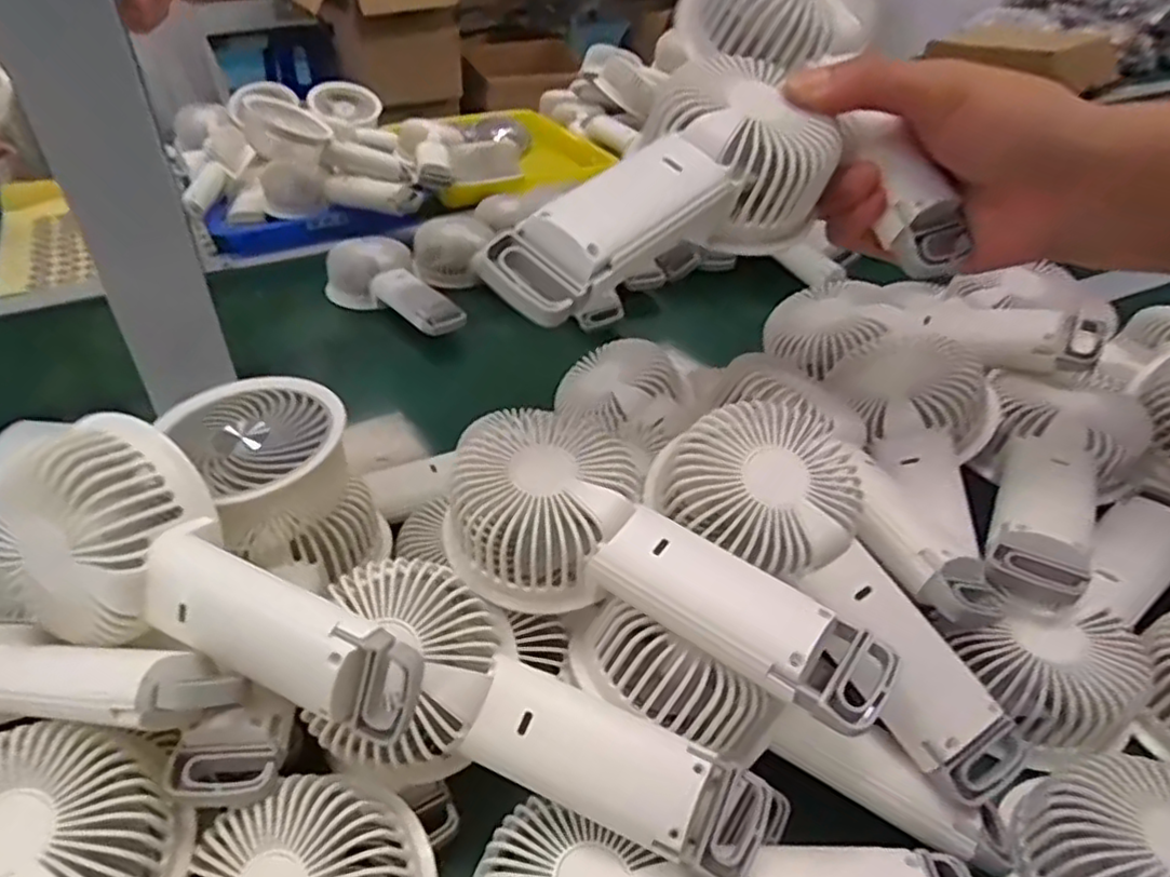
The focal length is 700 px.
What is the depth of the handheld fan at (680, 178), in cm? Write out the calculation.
Edge pixels: (519, 312), (779, 72)
Actual span ≈ 14.2 cm
Apparent span = √((779 - 519)² + (312 - 72)²) = 354 px
Depth = focal length × actual span / apparent span = 700 × 14.2 / 354 = 28.1 cm
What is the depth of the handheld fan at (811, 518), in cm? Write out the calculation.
Edge pixels: (681, 430), (1025, 761)
Actual span ≈ 19.6 cm
Apparent span = √((1025 - 681)² + (761 - 430)²) = 477 px
Depth = focal length × actual span / apparent span = 700 × 19.6 / 477 = 28.8 cm
